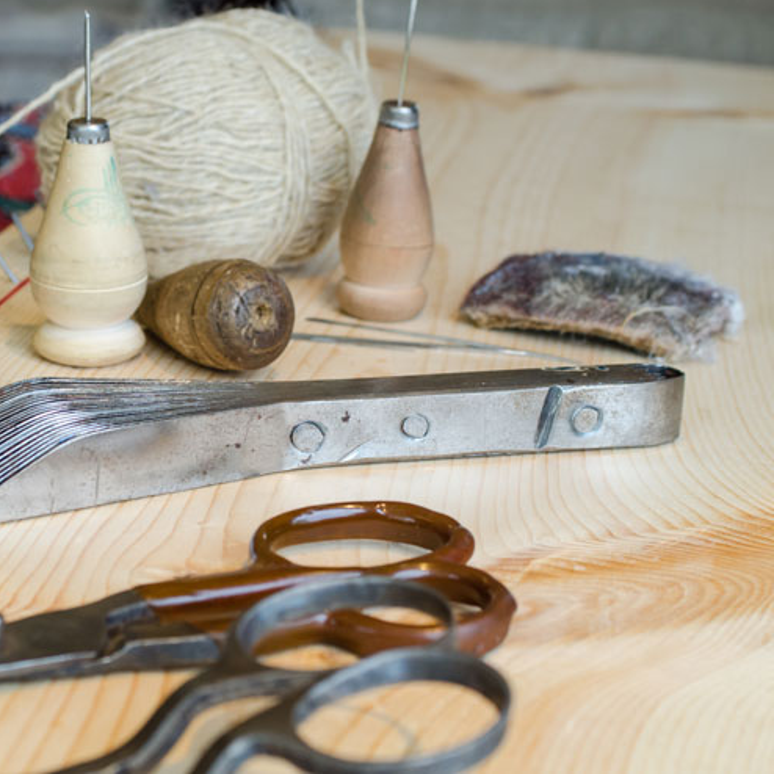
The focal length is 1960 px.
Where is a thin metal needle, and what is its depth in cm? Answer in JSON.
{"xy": [439, 337], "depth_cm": 66.3}
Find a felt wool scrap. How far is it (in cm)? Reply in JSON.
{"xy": [608, 303], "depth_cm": 65.3}
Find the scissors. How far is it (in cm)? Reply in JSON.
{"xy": [177, 614], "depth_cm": 49.3}
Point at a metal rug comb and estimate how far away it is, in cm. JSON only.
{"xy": [257, 434], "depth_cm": 56.3}
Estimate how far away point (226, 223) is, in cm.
67.0
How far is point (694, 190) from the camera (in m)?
0.807
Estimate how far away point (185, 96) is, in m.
0.660
